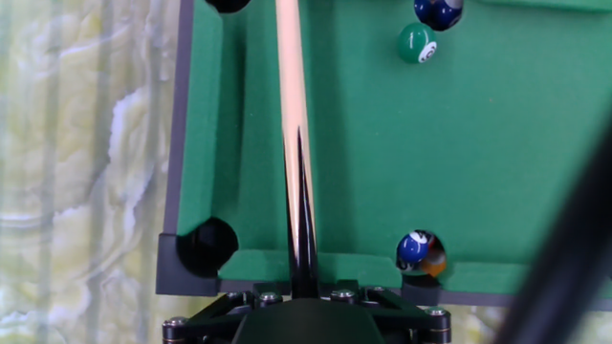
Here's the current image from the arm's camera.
A caption banner slides in from one edge of the photo. From which edge, bottom or top, must it come to cover the pool ball @ (x=413, y=247) before the green ball @ (x=417, y=46)?
Answer: Bottom.
If one arm comes in from the left edge of the photo and another from the right, which arm is nearer to the green ball @ (x=417, y=46), left or right?
Answer: Right.
